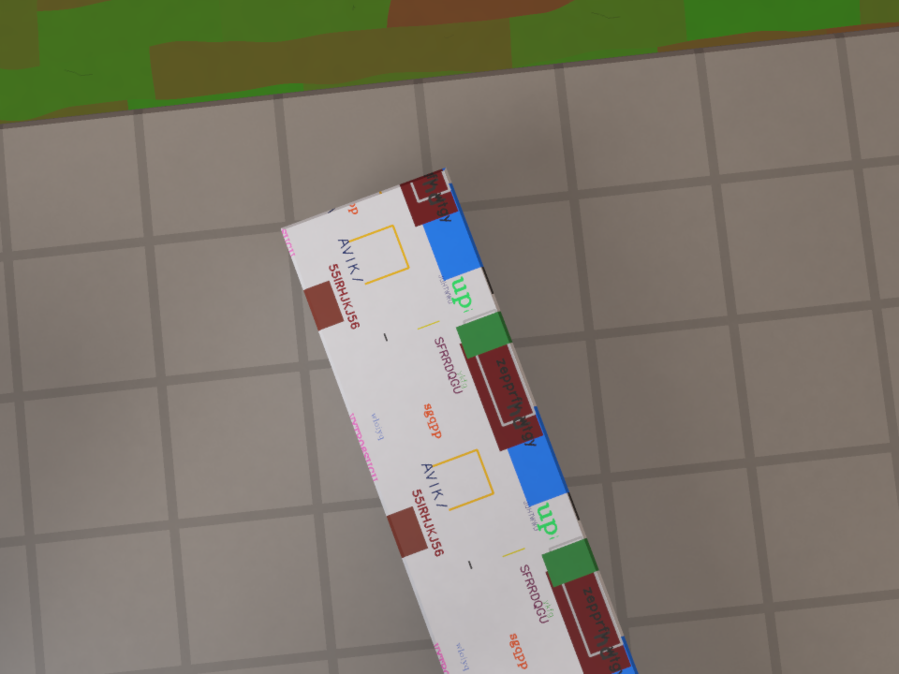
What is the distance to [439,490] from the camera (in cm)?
55.2

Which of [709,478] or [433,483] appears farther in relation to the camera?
[709,478]

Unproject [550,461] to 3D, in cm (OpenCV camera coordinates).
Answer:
(2.4, 3.0, 55.3)

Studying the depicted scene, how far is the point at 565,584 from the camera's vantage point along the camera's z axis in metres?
0.548

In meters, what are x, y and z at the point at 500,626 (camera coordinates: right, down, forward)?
(0.012, 0.069, 0.547)

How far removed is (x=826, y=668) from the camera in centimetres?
58.1

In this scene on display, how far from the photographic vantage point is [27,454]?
23.35 inches

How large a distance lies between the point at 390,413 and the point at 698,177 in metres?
0.109

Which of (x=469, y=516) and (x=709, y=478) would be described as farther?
(x=709, y=478)

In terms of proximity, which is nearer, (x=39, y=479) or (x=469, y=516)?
(x=469, y=516)

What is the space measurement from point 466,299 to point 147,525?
10.4cm

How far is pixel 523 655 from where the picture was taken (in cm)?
54.6

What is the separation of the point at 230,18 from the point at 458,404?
3.325 ft

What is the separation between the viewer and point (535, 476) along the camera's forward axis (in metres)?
0.552

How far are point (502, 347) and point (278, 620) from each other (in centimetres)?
9.4

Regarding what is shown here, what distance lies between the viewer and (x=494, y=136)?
60.2 cm

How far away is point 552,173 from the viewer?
601 millimetres

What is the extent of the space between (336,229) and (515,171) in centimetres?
6.2

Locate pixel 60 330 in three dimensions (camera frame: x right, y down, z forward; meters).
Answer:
(-0.101, -0.002, 0.598)

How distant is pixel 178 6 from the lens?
153.4 centimetres

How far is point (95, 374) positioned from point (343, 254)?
8.0cm
